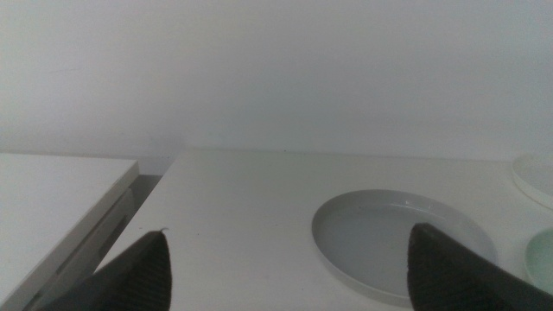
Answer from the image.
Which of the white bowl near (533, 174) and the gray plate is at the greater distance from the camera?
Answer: white bowl
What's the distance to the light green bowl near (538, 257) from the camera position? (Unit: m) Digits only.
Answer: 0.413
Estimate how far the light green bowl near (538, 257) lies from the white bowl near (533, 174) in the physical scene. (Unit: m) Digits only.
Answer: 0.230
